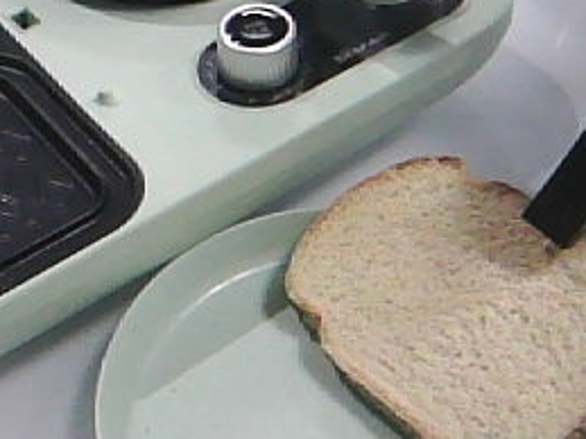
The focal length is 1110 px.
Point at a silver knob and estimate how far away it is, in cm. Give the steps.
Location: (254, 32)
Opposite edges: (256, 5), (256, 89)
Apparent span = 89 − 5 = 84 px
Actual span ≈ 3.5 cm
Depth = focal length × actual span / apparent span = 1110 × 3.5 / 84 = 46.2 cm
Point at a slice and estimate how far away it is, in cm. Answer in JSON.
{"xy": [487, 336], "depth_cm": 41.7}
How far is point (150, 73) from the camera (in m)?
0.47
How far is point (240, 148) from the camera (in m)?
0.44
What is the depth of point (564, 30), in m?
0.56
